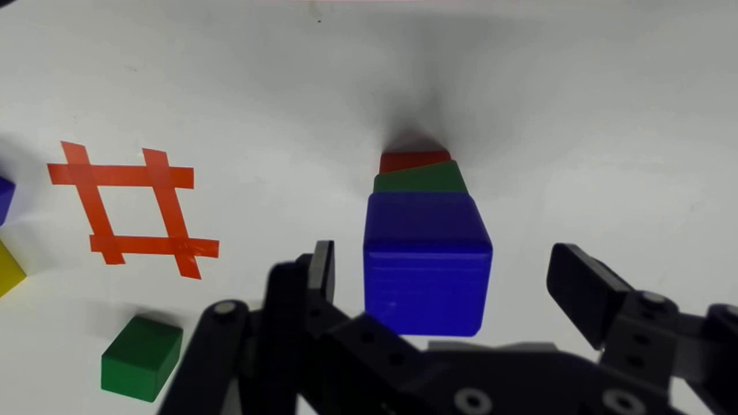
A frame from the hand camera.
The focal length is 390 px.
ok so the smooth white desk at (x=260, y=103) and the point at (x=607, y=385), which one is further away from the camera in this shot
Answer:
smooth white desk at (x=260, y=103)
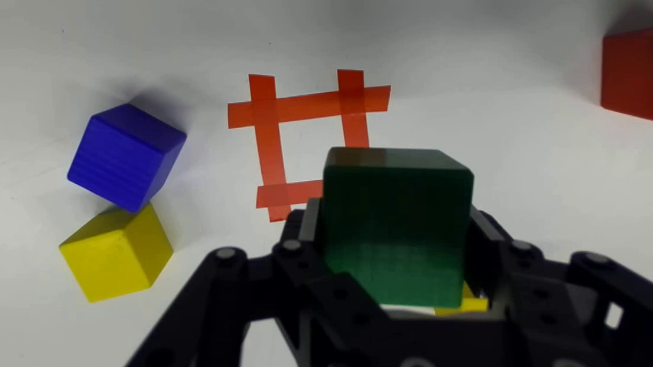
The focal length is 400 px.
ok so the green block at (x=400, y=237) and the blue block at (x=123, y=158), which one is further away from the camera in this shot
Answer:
blue block
